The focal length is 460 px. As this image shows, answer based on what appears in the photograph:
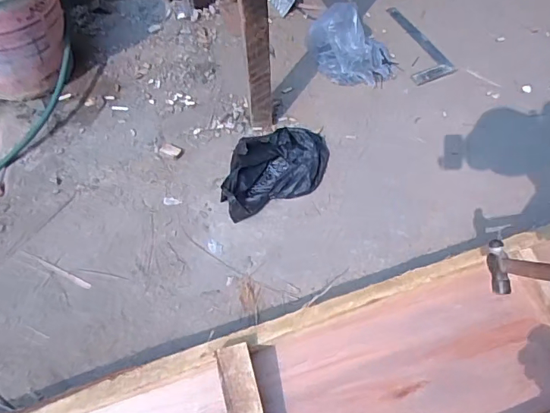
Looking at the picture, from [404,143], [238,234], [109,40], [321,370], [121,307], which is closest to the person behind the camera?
[321,370]

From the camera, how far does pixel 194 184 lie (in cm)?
116.5

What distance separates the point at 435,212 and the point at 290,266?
0.407 m

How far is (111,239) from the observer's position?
107.4 cm

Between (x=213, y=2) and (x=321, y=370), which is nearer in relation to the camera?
(x=321, y=370)

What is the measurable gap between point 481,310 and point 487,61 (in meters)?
0.849

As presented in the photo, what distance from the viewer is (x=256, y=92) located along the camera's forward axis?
1163 millimetres

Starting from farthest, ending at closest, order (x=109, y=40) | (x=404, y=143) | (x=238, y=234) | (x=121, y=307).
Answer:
(x=109, y=40) > (x=404, y=143) > (x=238, y=234) > (x=121, y=307)

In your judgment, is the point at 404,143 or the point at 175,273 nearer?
the point at 175,273

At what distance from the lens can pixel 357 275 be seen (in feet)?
3.437

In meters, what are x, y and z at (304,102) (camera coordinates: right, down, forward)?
(0.085, -0.298, 1.320)

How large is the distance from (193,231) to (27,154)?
48.1 cm

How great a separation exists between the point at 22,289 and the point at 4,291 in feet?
0.117

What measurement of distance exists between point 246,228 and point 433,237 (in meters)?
0.455

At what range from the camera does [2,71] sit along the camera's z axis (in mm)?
1181

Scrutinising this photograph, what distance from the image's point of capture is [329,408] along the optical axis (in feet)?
2.816

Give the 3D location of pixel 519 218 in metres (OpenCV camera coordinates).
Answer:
(0.617, 0.030, 1.143)

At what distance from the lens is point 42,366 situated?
92.5cm

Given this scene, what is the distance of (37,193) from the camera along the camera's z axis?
1.129 metres

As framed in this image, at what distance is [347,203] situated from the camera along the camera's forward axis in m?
1.157

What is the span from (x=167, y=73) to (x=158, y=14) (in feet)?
0.792

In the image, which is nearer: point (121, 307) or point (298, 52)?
point (121, 307)

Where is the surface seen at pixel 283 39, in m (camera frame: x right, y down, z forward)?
(0.027, -0.529, 1.461)
